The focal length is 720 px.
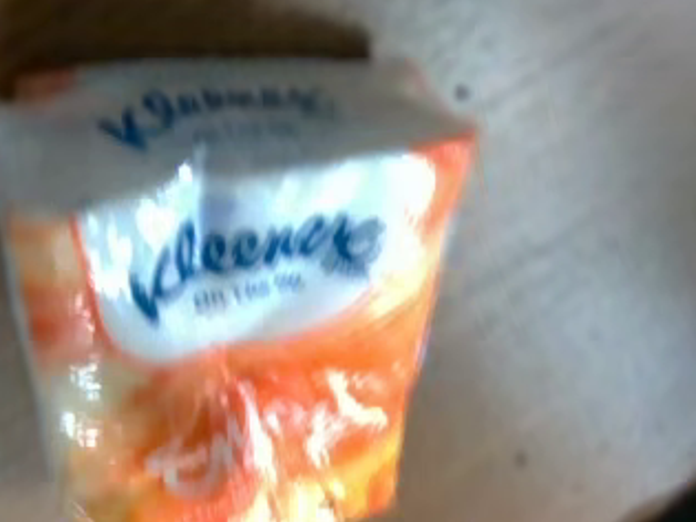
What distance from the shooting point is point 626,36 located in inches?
4.73

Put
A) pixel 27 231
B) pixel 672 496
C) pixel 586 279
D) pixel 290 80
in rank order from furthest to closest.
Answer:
1. pixel 672 496
2. pixel 586 279
3. pixel 290 80
4. pixel 27 231

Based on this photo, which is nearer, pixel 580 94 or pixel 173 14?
pixel 173 14

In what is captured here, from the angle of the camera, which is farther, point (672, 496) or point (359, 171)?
point (672, 496)

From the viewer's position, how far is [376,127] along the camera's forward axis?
0.081m

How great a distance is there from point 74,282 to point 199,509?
0.038 meters

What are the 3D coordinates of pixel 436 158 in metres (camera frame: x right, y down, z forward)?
(0.010, -0.011, 0.081)

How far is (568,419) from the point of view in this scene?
0.196 m

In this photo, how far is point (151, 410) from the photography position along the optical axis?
82 mm

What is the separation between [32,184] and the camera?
0.069 metres

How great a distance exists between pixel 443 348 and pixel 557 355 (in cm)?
3.9

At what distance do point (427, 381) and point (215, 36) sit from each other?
0.295 feet

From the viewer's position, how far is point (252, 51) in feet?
0.302

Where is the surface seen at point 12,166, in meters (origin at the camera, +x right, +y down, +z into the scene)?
(-0.034, -0.009, 0.072)

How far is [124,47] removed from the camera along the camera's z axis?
8.4cm

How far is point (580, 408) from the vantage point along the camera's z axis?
0.195 meters

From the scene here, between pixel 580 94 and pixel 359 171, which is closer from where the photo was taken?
pixel 359 171

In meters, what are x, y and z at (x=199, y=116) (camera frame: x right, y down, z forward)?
(-0.016, -0.015, 0.077)

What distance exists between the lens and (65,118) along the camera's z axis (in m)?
0.075

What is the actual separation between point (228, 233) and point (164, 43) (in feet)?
0.092

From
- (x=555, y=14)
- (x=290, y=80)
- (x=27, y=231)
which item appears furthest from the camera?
(x=555, y=14)
